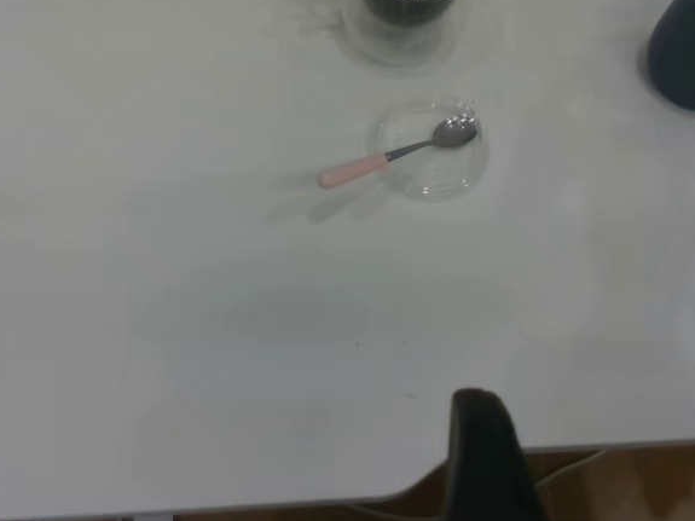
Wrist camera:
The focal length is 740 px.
What's the depth to pixel <291, 455>?

451 millimetres

How far does pixel <474, 79> sit from pixel <314, 121>?

132 millimetres

For this image, determine the depth of pixel <386, 145>.

555 millimetres

does pixel <617, 429> sit further than 1000 millimetres away from the lens
True or false?

false

